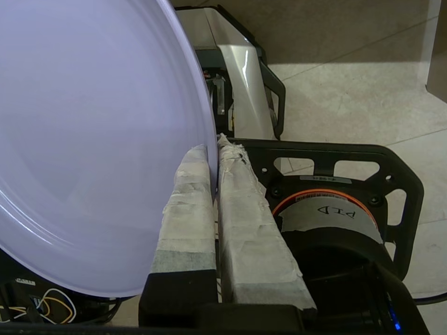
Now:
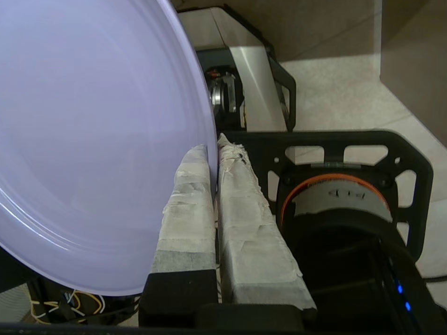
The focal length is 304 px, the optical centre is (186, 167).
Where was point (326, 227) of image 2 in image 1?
moved
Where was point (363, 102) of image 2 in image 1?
[402, 111]
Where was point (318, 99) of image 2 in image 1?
[355, 104]
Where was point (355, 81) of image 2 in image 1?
[397, 87]
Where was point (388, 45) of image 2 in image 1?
out of view
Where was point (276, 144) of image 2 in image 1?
moved
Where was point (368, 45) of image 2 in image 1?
[417, 51]
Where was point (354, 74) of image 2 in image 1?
[397, 81]
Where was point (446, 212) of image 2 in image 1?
out of view
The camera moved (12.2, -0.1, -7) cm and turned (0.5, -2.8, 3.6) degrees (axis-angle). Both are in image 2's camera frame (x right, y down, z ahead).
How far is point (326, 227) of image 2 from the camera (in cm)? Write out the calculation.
Same point in image 1: it moved, so can't triangulate
Estimated depth ~ 21.5 cm
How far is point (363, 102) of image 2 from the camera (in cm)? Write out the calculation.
Same point in image 1: (402, 111)
Lens distortion: too large to triangulate
Estimated depth ~ 89.8 cm
